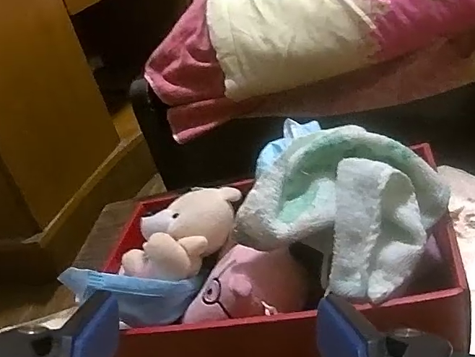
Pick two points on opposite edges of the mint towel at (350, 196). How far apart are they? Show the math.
Real size: about 8.8 cm
Edge pixels: (320, 250), (384, 136)
Size in the image = sqrt((384 - 320)^2 + (250 - 136)^2) = 131 px
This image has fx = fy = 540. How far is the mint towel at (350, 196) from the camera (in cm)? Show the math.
Depth = focal length * real size / size in the image = 540 * 8.8 / 131 = 36.3 cm
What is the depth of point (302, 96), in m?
0.596
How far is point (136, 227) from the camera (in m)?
0.500
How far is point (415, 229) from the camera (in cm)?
31.4
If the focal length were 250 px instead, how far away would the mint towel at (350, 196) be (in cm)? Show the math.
Depth = focal length * real size / size in the image = 250 * 8.8 / 131 = 16.8 cm
